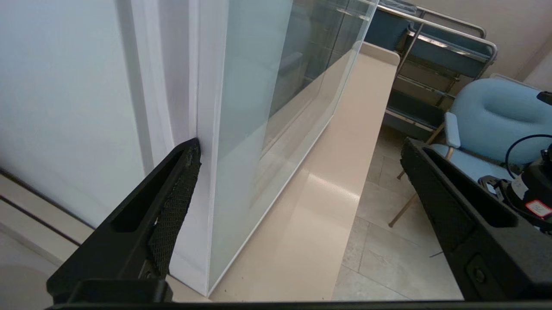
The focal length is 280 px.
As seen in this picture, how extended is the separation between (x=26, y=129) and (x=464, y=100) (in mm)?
1916

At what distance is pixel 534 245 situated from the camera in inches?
2.84

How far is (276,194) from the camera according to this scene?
14.14 inches

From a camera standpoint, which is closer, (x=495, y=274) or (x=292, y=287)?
(x=495, y=274)

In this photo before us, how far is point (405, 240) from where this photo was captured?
1.691m

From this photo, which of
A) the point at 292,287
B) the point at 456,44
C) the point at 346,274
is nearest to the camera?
the point at 292,287

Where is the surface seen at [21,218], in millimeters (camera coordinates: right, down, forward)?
(-232, 55, 258)

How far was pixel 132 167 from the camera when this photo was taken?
167mm

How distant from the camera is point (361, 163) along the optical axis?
457 mm

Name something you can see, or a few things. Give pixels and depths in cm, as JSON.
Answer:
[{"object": "blue chair", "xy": [496, 116], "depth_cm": 154.5}, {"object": "door", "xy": [241, 108], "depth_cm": 13.5}]

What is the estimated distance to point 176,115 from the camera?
4.95 inches

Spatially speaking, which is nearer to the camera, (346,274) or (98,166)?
(98,166)

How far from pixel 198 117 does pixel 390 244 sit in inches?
69.50

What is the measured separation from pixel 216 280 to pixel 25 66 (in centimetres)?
20.4

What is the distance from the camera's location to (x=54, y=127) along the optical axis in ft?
0.608

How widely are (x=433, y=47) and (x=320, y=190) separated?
1886mm

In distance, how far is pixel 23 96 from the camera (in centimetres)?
18.5

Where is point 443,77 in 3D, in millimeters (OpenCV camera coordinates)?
(1305, -630, 2144)
